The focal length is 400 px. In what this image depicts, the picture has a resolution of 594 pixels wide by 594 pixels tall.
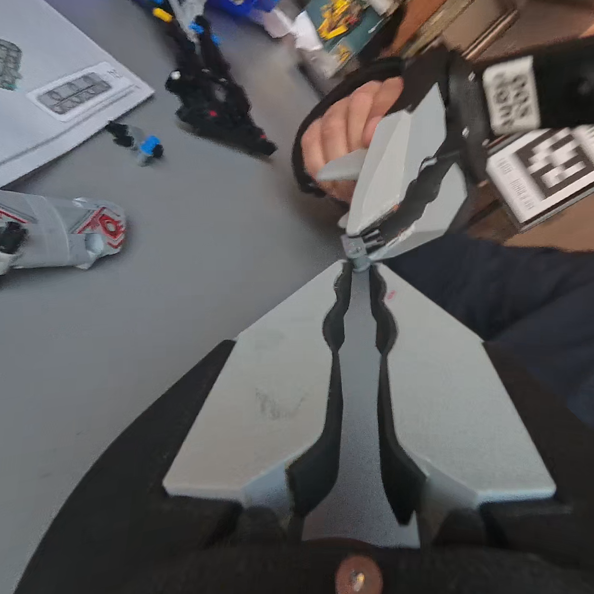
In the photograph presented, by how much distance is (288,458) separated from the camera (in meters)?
0.069

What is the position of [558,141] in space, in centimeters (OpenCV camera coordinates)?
(66.5, -39.3, 91.1)

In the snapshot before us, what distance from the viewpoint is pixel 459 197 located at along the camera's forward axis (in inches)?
8.37

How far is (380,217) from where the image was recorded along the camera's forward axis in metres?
0.155

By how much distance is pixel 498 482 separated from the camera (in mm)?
60

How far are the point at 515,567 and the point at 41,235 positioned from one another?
0.156 metres

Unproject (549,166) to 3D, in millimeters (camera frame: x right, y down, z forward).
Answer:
(644, -332, 917)

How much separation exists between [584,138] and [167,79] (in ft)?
3.341

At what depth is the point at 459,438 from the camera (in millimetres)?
68

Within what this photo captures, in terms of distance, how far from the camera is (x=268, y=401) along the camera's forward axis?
0.081 meters

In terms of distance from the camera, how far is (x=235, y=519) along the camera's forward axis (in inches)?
2.49

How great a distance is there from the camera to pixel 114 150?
0.726 feet

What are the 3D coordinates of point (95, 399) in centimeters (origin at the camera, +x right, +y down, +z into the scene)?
(-6.2, 3.3, 14.2)

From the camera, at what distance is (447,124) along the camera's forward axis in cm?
21.1

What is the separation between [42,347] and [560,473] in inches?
5.80

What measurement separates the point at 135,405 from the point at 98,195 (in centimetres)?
10.0

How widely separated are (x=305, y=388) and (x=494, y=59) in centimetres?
24.2

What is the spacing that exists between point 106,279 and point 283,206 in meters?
0.169
